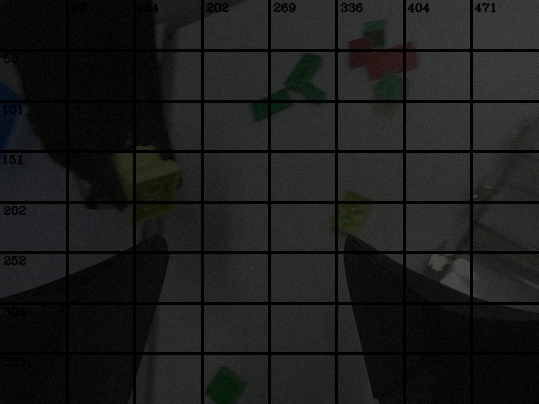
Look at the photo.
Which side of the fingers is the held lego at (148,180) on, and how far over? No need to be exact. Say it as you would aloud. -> left: seven centimetres
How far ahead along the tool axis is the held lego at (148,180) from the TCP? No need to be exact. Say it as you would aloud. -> five centimetres
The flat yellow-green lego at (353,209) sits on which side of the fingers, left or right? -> right
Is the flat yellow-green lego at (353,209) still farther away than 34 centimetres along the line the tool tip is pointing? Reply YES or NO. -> NO
